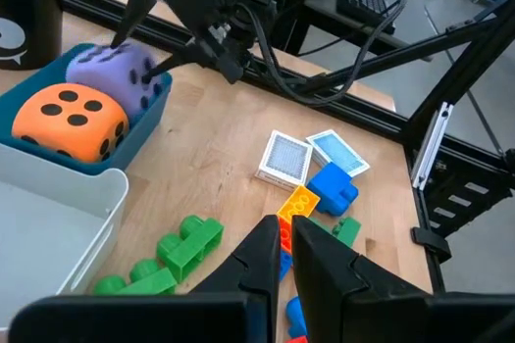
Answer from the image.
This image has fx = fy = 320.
**Range to the small blue brick near 331,185 in metres?**
Approx. 0.422 m.

**Give your best guess for how wide the small blue brick near 331,185 is. Report lengths in metres.**
Approx. 0.058 m.

